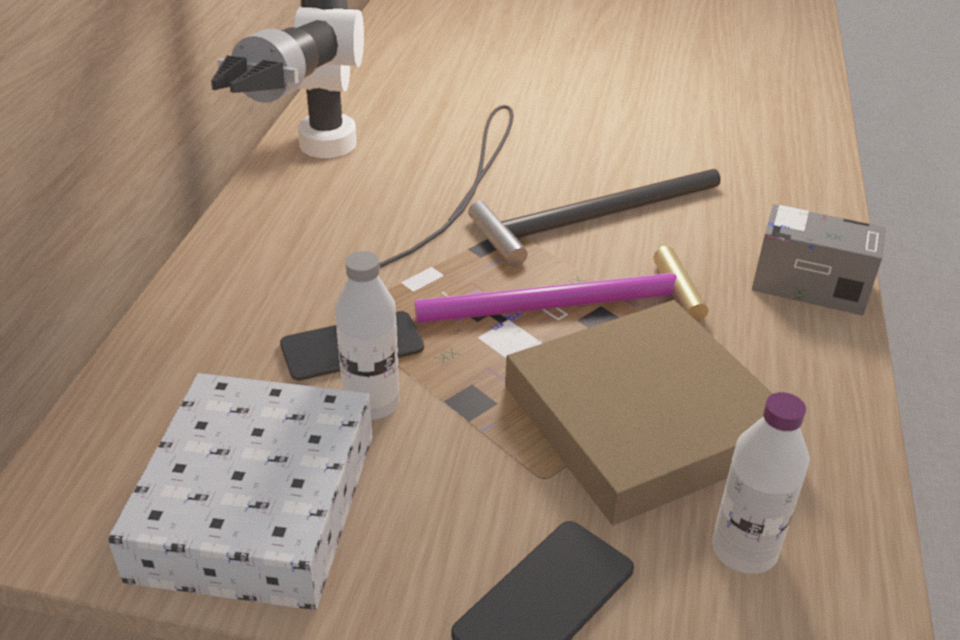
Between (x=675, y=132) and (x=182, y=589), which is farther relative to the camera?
(x=675, y=132)

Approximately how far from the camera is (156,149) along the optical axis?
1.253m

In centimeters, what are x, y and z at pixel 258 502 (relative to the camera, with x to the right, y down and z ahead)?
(-18.2, 15.0, 82.8)

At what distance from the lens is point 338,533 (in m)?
0.867

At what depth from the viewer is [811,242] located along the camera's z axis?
1.100 metres

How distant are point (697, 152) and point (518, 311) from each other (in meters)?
0.452

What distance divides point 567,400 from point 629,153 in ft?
1.836

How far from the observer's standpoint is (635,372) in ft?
3.223

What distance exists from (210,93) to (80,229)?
34.6 centimetres

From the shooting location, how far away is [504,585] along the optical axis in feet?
2.726

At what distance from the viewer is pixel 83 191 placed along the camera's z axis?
3.633 ft

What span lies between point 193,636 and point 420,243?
551 millimetres

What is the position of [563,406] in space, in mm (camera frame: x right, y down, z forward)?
(78, 81, 944)

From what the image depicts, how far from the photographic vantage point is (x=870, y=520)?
90.2cm

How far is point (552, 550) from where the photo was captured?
859 millimetres

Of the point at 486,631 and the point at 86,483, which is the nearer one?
the point at 486,631

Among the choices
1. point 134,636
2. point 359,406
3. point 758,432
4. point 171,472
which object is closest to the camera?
point 758,432

